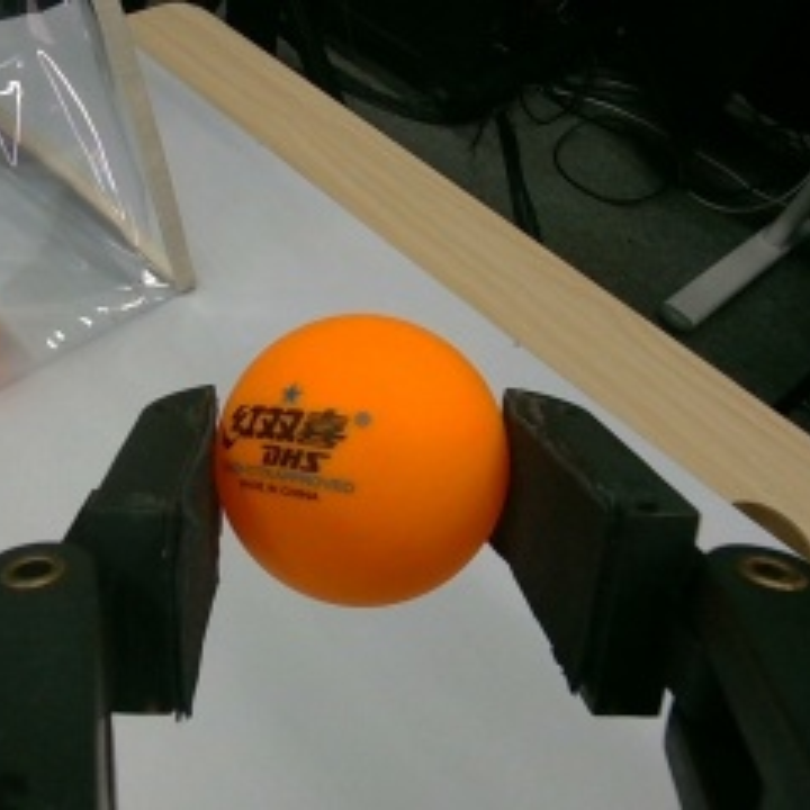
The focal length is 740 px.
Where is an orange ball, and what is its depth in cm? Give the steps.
Pixel: (362, 450)
Edge pixels: (217, 460), (507, 460)
Apparent size = 507 - 217 = 290 px
True size ≈ 3.5 cm
Depth = focal length · true size / apparent size = 740 · 3.5 / 290 = 8.9 cm
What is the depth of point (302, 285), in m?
0.377
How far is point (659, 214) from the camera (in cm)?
149.1
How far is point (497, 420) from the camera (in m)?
0.092
